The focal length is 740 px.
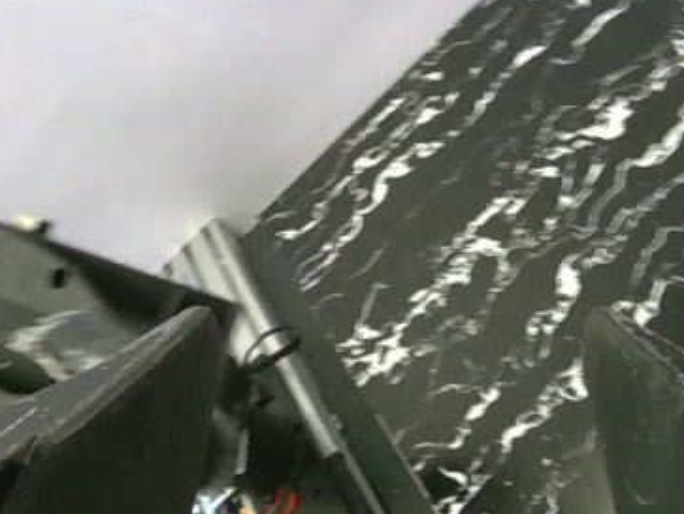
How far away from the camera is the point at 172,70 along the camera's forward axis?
2.314 feet

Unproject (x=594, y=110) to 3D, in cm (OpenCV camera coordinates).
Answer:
(20.5, -11.9, 58.2)

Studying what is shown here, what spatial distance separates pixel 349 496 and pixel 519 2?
0.476 m

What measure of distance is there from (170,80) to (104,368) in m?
0.638

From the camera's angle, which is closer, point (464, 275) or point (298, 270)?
point (464, 275)

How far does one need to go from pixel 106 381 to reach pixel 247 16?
25.37 inches

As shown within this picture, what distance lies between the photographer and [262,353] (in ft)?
2.209

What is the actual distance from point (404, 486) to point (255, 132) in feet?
1.337

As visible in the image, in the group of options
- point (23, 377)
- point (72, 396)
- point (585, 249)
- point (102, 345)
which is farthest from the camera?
point (585, 249)

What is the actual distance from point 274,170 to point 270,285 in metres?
0.143

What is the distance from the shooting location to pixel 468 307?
569 millimetres

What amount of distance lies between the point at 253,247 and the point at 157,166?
12.6 centimetres

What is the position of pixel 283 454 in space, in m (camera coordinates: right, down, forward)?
(-0.043, 0.148, 0.565)

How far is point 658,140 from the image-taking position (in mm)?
533

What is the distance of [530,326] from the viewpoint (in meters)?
0.528

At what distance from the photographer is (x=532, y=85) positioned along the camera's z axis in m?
0.635

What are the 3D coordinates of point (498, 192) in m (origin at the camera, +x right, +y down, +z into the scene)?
(0.130, -0.053, 0.602)

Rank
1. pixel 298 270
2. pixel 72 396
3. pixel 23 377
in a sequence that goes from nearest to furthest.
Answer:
pixel 72 396 → pixel 23 377 → pixel 298 270

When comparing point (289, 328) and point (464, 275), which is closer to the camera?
point (464, 275)

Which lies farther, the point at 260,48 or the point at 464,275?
the point at 260,48

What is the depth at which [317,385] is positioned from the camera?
628mm

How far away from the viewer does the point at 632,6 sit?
608mm

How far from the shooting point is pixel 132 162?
74.8 cm
